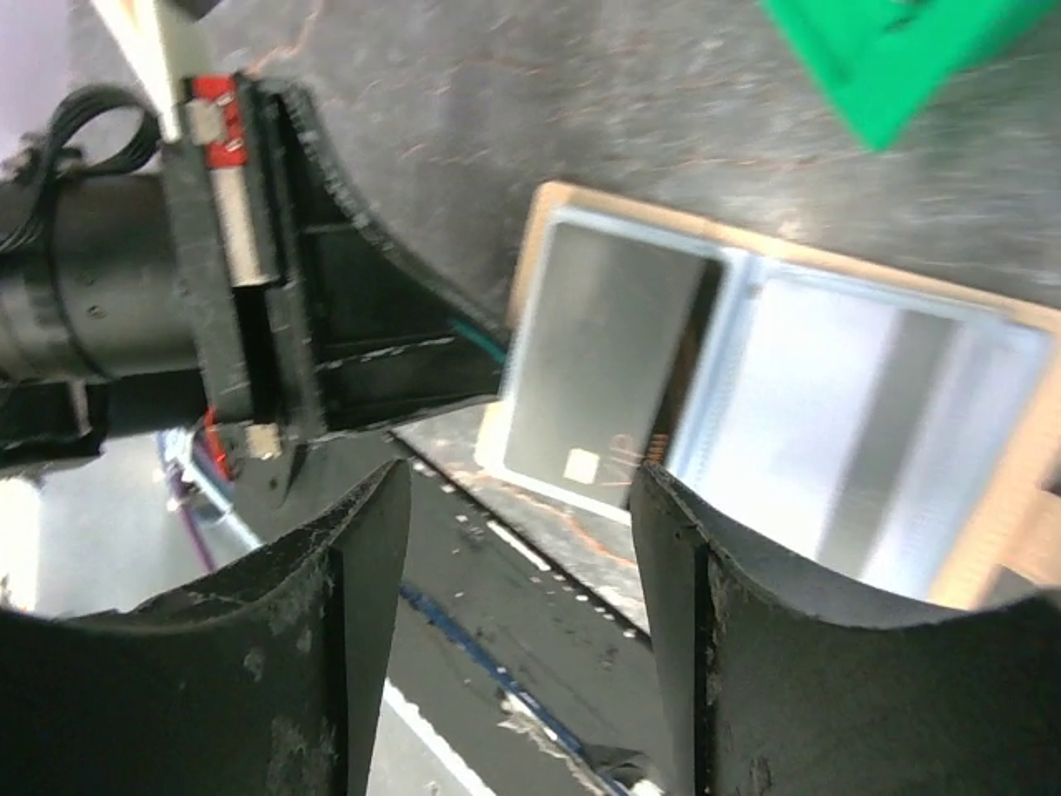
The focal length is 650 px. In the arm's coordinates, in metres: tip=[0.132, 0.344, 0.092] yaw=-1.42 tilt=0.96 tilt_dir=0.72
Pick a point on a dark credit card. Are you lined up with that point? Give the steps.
Dark credit card: pixel (605, 372)
Spot straight below the gripper: (655, 432)
Offset right in the picture ≈ -0.015 m
Offset up in the picture ≈ 0.019 m
Picture right, in the arm's axes = (cos(yaw), sin(yaw)) = (cos(-1.42), sin(-1.42)) = (0.150, -0.989)
Picture up, in the arm's axes = (-sin(yaw), cos(yaw)) = (0.989, 0.150)
Move = offset right × picture right + offset up × picture up = -0.015 × (0.150, -0.989) + 0.019 × (0.989, 0.150) = (0.017, 0.018) m
Target = tip + move = (0.132, 0.344) + (0.017, 0.018) = (0.149, 0.362) m
Distance to move = √(0.017² + 0.018²) = 0.025 m
Lined up (within 0.02 m)? 0.025 ≥ 0.02, so no
